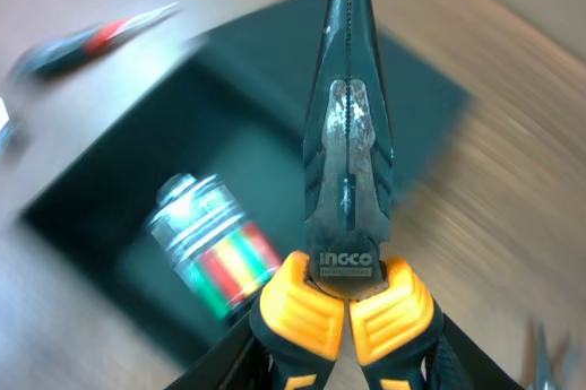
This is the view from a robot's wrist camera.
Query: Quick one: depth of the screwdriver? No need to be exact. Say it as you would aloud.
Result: Thirty-four centimetres
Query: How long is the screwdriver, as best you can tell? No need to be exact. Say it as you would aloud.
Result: Thirteen centimetres
